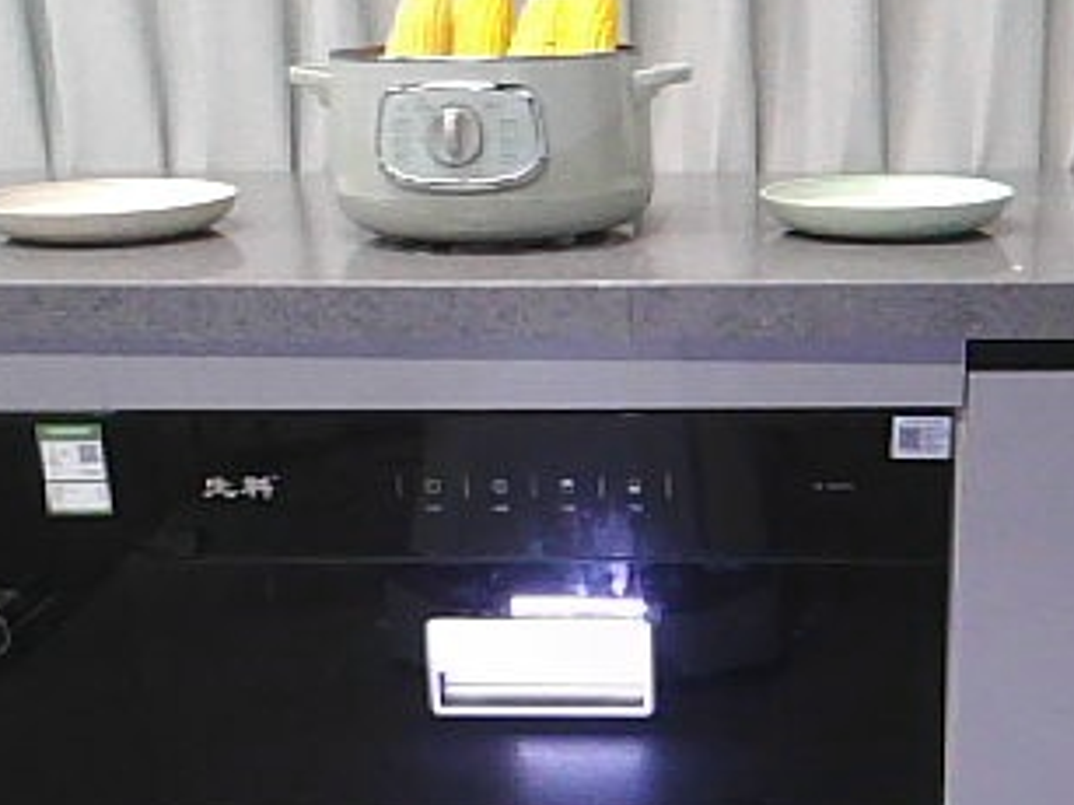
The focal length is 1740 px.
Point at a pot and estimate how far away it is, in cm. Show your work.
Position in the image: (453, 148)
Edge pixels: (491, 61), (491, 239)
Span in pixels = 239 − 61 = 178 px
Real span ≈ 12.3 cm
Distance = focal length × real span ÷ span in pixels = 1740 × 12.3 ÷ 178 = 120.2 cm
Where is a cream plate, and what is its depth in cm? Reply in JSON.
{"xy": [953, 201], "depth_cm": 129.3}
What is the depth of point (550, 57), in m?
1.23
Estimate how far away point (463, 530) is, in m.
1.23
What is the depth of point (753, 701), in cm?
126.7
